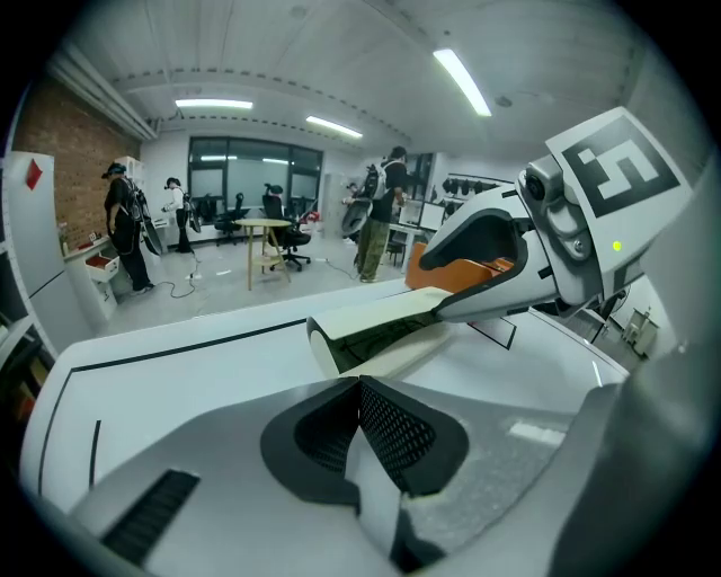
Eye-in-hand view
Camera distance of the point at (247, 231)?
353.7 cm
What's the camera's distance to the point at (245, 369)?
11.6 cm
What distance separates the point at (417, 139) from the camera?
304.3 cm
distance from camera to the point at (242, 373)?
11.2 cm
Does the point at (223, 204) lie farther from the camera than the point at (391, 357)? True or false?
true
Tell me how far into the scene the point at (481, 331) sits, measured from the camera.
20.5 cm
Q: distance between the point at (481, 331) and the point at (391, 357)?
16.7 cm
